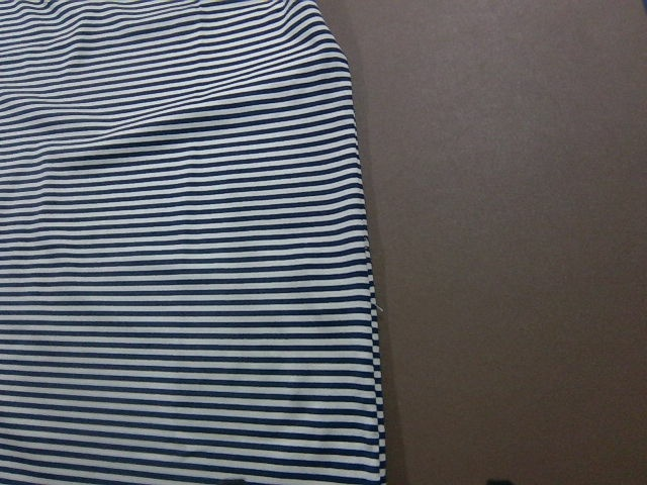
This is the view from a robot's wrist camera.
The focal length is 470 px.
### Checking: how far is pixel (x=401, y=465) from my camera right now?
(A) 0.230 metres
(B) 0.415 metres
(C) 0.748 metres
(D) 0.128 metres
(A)

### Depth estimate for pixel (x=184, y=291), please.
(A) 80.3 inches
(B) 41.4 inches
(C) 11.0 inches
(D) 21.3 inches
(C)

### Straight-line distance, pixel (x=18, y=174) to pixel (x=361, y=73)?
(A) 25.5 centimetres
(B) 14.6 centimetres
(A)

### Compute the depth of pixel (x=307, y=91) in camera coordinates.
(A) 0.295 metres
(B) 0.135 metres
(A)

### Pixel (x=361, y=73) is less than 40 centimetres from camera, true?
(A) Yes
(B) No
(A)

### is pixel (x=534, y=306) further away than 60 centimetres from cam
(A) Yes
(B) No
(B)

